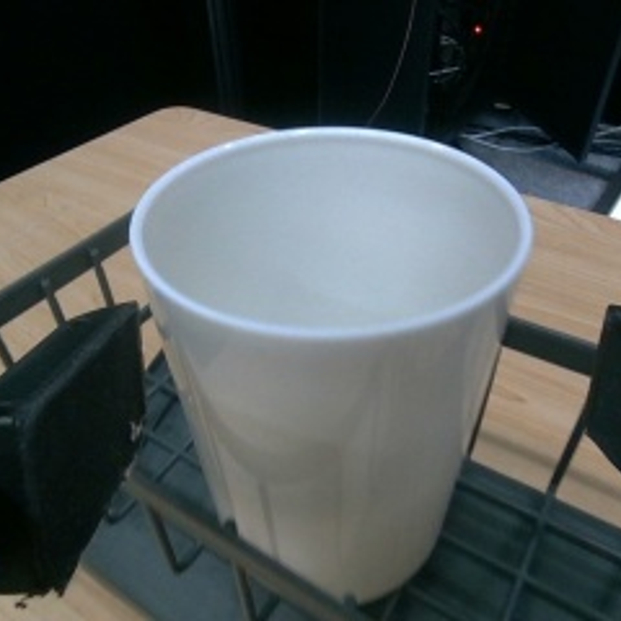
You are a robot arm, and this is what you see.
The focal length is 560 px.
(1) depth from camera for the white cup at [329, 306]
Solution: approximately 152 mm
